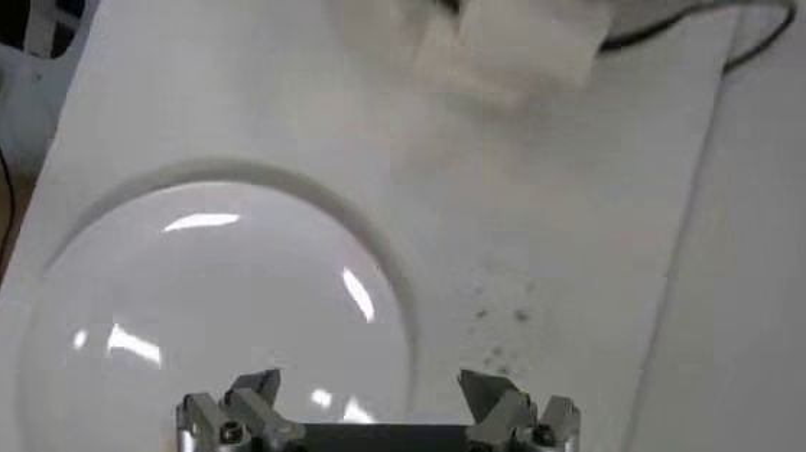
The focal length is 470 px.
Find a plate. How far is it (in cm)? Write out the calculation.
Location: (217, 283)
Opposite edges: (22, 431), (374, 255)
Span in pixels = √((374 − 22)² + (431 − 255)²) = 394 px
Actual span ≈ 31.9 cm
Depth = focal length × actual span / span in pixels = 470 × 31.9 / 394 = 38.1 cm
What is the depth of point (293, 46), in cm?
42.3
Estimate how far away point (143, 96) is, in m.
0.402
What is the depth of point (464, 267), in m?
0.454
